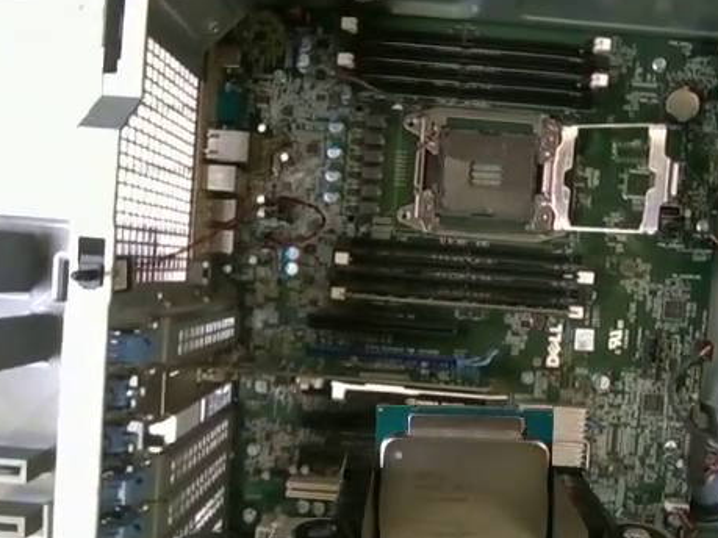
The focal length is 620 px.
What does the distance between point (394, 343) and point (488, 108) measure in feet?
0.502

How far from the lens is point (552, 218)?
1.193 feet

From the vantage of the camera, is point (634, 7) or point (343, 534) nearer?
point (343, 534)

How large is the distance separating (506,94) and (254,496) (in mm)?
291

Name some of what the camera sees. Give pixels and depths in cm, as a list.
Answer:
- cpu (460, 512): 15.3 cm

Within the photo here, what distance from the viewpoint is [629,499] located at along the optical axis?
36.2cm

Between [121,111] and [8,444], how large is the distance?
283mm

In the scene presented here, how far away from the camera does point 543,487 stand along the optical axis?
151 mm

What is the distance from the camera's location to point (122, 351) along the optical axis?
0.874 ft

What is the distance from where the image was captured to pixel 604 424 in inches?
14.39

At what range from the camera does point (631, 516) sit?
36.1 centimetres

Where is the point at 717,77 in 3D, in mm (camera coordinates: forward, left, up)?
(361, -218, 117)

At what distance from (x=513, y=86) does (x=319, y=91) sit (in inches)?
4.61

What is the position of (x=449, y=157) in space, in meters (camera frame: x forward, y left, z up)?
(0.372, -0.055, 0.067)

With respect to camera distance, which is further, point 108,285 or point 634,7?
point 634,7

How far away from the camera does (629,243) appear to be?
0.365 meters

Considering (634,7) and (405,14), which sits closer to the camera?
(634,7)

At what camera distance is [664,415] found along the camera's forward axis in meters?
0.362
